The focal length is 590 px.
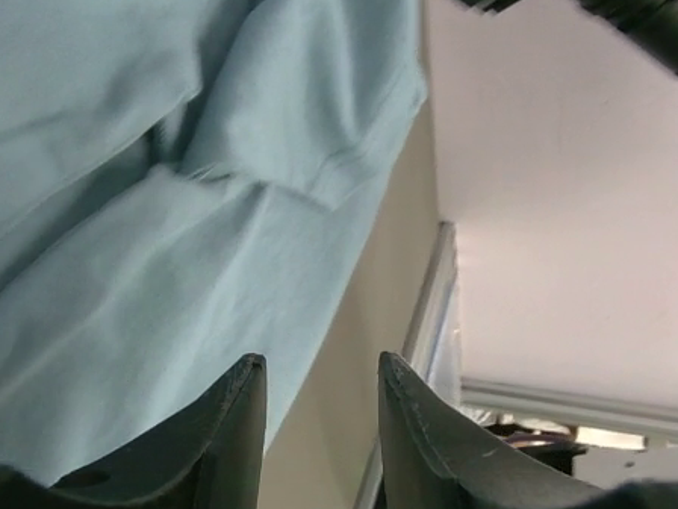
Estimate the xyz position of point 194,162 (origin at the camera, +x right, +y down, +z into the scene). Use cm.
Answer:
(-3.9, -2.4, 15.8)

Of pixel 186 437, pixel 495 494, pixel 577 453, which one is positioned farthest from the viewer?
pixel 577 453

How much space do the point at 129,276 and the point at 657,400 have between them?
2.578ft

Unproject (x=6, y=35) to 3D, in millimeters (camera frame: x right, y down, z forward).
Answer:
(-63, -41, 111)

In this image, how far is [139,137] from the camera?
0.496ft

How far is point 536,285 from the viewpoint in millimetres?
697

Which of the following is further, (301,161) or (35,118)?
(301,161)

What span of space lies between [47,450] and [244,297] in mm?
87

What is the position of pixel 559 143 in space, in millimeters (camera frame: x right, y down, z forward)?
(207, -104, 570)

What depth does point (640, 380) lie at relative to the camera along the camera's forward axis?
0.743 meters

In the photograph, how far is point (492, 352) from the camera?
79.6 cm

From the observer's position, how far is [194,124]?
168 millimetres

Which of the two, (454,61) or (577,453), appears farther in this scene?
(454,61)

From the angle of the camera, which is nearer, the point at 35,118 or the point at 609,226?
the point at 35,118

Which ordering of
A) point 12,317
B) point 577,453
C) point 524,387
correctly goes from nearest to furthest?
1. point 12,317
2. point 577,453
3. point 524,387

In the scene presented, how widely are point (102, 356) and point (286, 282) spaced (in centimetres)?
9.3

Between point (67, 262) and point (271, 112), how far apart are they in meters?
0.085

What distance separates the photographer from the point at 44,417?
0.413 ft

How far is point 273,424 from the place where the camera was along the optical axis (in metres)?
0.208

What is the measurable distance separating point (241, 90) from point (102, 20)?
0.045m

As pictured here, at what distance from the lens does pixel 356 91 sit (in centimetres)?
23.0

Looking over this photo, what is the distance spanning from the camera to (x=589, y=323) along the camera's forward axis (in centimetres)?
70.8

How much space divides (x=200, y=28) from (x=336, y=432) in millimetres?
250
